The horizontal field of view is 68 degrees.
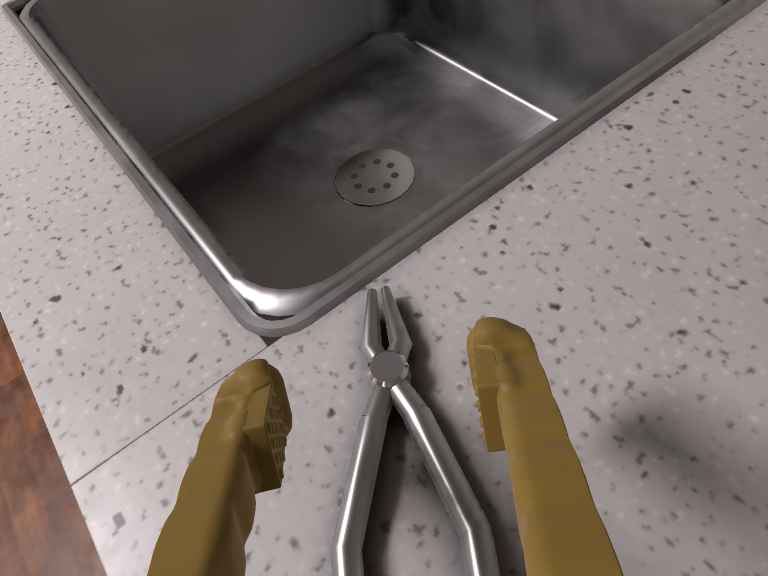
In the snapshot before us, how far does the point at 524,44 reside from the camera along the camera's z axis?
53.7 cm

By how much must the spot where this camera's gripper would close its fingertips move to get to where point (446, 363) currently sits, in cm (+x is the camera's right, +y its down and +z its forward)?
(2.6, 0.2, 5.1)

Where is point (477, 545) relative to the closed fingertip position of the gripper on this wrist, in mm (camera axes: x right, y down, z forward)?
(30, 51, 1)

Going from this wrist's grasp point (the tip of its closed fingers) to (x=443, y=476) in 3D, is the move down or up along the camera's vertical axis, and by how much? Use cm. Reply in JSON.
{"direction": "down", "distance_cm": 3.4}

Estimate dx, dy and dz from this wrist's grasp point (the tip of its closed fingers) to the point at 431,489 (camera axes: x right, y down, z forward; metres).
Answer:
(0.018, 0.042, 0.024)

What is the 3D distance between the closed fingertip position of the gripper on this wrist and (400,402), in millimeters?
37

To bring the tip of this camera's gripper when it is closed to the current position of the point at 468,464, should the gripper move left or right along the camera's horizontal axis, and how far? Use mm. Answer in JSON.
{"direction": "right", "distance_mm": 31}

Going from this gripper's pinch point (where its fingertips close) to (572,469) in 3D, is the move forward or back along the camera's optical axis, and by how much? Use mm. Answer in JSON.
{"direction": "back", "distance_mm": 75}

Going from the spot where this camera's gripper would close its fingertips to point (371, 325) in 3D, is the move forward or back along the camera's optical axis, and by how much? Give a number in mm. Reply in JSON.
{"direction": "forward", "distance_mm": 55}

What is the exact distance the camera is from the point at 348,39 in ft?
2.252

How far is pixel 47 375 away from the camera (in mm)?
246

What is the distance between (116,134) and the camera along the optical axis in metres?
0.341

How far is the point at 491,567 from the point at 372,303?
0.351 ft

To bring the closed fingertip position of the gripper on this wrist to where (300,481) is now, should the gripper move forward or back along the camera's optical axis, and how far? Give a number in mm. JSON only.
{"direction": "forward", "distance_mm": 32}

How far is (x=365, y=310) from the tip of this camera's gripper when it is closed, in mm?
65

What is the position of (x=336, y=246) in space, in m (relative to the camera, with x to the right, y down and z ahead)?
(-0.042, -0.037, 0.505)

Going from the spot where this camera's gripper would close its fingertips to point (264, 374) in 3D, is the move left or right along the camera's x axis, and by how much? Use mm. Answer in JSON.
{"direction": "left", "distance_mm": 32}

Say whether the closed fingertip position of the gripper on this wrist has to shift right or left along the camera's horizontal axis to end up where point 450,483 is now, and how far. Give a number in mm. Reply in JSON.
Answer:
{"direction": "right", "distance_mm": 24}
